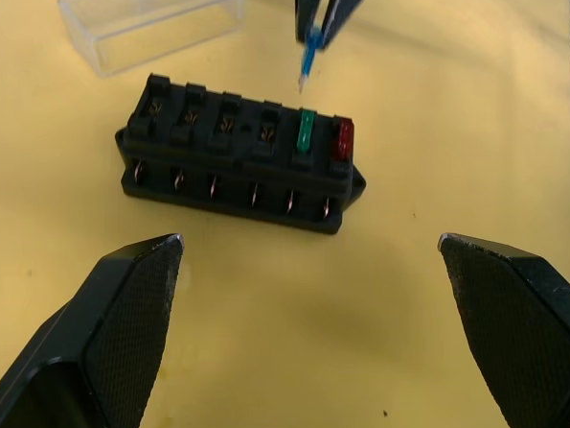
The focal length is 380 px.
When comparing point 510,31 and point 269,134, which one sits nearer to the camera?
point 269,134

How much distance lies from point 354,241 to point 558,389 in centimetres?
10.5

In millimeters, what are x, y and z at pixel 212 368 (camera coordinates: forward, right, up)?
(118, -23, -49)

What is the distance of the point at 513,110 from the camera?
233mm

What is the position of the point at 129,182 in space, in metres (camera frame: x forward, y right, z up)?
(0.151, -0.063, 0.013)

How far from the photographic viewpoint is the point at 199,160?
144mm

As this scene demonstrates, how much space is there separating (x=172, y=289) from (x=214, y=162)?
0.062 m

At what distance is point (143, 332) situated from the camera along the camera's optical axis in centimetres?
7.4

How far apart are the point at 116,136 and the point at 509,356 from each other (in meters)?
0.158

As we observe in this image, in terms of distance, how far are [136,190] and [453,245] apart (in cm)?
11.9

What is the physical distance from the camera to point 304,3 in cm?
11.4

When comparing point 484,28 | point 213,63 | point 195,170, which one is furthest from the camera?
point 484,28

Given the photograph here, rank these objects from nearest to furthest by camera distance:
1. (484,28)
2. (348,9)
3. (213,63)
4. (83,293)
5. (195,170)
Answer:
(83,293), (348,9), (195,170), (213,63), (484,28)

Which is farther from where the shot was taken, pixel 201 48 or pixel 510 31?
pixel 510 31

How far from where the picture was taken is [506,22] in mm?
287

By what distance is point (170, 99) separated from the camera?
0.151m

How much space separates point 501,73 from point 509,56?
24mm

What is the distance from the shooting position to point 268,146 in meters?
0.145

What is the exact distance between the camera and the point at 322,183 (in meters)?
0.145

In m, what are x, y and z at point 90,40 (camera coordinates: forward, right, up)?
(0.183, -0.097, 0.086)

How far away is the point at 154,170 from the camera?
15.1 centimetres

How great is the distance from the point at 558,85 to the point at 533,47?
0.040 meters
